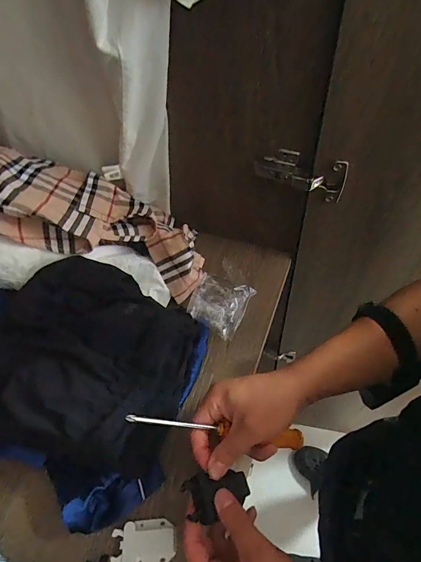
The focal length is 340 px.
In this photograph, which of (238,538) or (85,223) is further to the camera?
(85,223)

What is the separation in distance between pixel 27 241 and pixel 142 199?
0.220 metres

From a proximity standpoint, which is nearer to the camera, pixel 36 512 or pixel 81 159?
pixel 36 512

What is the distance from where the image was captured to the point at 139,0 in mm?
346

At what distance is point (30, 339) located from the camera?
0.440 meters

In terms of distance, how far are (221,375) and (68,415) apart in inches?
7.81

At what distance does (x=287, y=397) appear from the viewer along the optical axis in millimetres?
325

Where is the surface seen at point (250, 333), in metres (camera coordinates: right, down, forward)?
(0.060, 0.081, 0.509)

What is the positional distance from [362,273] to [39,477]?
532 millimetres

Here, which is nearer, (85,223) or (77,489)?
(77,489)

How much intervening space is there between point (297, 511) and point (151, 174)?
1.277m

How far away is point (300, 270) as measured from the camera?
56.4 cm

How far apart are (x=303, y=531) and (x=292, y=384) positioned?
46.52 inches

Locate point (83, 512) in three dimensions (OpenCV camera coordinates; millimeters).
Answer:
(-138, 253, 362)

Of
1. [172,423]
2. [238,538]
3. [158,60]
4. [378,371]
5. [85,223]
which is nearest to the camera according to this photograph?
[238,538]

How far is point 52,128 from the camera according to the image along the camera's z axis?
0.527 meters

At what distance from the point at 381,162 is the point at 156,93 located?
0.285 m

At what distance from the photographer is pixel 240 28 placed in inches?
15.15

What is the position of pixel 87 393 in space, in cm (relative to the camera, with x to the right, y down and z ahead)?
(-14.2, 13.1, 39.4)

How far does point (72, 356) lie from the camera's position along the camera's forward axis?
415mm

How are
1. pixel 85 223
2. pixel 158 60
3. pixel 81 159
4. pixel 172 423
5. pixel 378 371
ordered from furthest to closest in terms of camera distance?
1. pixel 81 159
2. pixel 85 223
3. pixel 158 60
4. pixel 378 371
5. pixel 172 423

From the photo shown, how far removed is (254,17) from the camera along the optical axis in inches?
14.61

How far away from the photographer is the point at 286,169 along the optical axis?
0.464 metres
